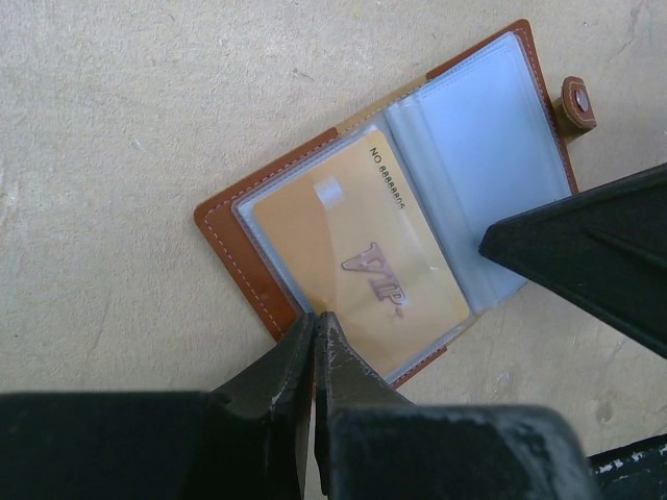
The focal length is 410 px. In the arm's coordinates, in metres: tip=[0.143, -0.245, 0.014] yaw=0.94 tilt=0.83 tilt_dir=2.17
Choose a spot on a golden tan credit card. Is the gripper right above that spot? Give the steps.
Golden tan credit card: at (360, 251)
Spot straight below the gripper: (309, 316)
Error right in the picture ~ 0.018 m
Error up in the picture ~ 0.025 m
Picture right, in the arm's axes = (cos(yaw), sin(yaw)) = (cos(0.94), sin(0.94)) = (0.590, 0.808)
Picture up, in the arm's axes = (-sin(yaw), cos(yaw)) = (-0.808, 0.590)
Move = error right * picture right + error up * picture up = 0.018 * (0.590, 0.808) + 0.025 * (-0.808, 0.590) = (-0.010, 0.029) m
Goal = tip + move = (0.143, -0.245) + (-0.010, 0.029) = (0.133, -0.216) m
Distance to move = sqrt((-0.010)**2 + 0.029**2) = 0.031 m
Lined up (within 0.02 m)? 0.031 >= 0.02, so no
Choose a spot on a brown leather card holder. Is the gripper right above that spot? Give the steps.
Brown leather card holder: at (270, 281)
Spot straight below the gripper: (309, 316)
Error right in the picture ~ -0.015 m
Error up in the picture ~ 0.014 m
Picture right, in the arm's axes = (cos(yaw), sin(yaw)) = (cos(0.94), sin(0.94)) = (0.590, 0.808)
Picture up, in the arm's axes = (-sin(yaw), cos(yaw)) = (-0.808, 0.590)
Move = error right * picture right + error up * picture up = -0.015 * (0.590, 0.808) + 0.014 * (-0.808, 0.590) = (-0.020, -0.004) m
Goal = tip + move = (0.143, -0.245) + (-0.020, -0.004) = (0.123, -0.249) m
Distance to move = sqrt((-0.020)**2 + (-0.004)**2) = 0.02040 m
Lined up (within 0.02 m)? 0.02040 >= 0.02, so no
